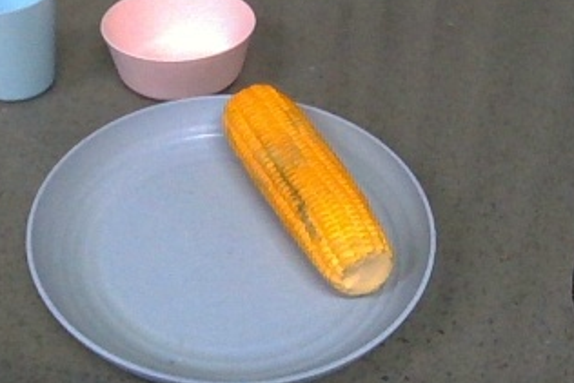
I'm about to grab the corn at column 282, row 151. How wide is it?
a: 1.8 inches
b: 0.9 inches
a
